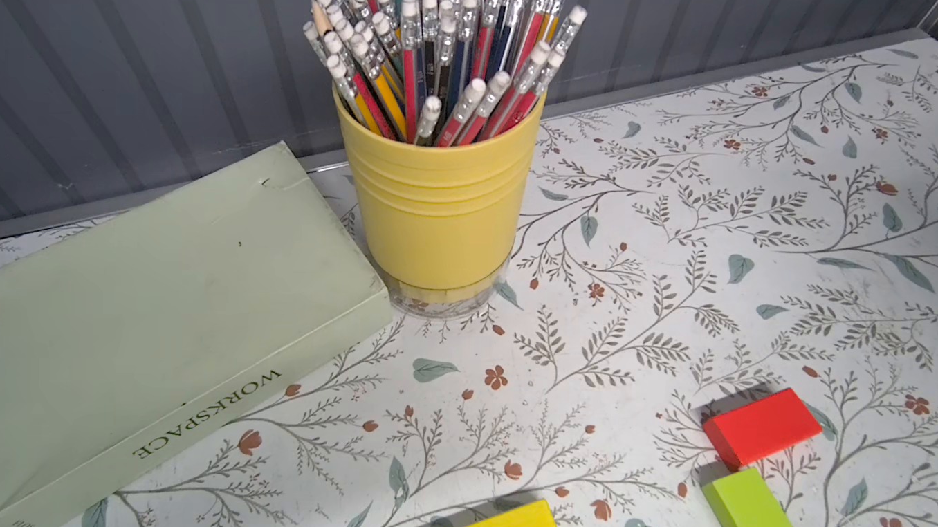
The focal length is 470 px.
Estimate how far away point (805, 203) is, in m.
0.40
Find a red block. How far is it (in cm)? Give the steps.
Position in the image: (764, 427)
Edges: (715, 448), (807, 407)
Size in the image = √((807 − 715)² + (448 − 407)²) = 101 px
Real size ≈ 6.4 cm
Distance from the camera = focal length × real size / size in the image = 470 × 6.4 / 101 = 29.8 cm
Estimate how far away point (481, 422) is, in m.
0.31
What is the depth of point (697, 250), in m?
0.38
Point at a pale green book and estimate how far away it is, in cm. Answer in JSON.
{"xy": [114, 344], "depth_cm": 30.5}
